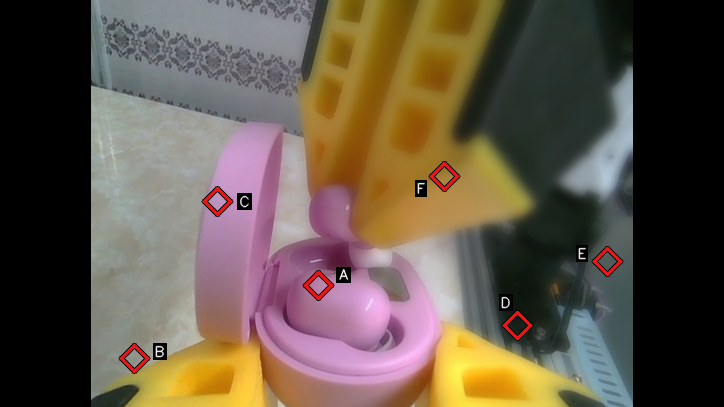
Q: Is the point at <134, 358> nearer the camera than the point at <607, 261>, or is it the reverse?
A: Pretty sure it's the point at <134, 358>.
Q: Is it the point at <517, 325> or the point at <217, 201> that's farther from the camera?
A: The farther one is the point at <517, 325>.
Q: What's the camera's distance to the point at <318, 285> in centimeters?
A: About 7.7 cm from the camera.
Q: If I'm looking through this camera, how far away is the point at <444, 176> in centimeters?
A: I'd estimate 7.3 cm.
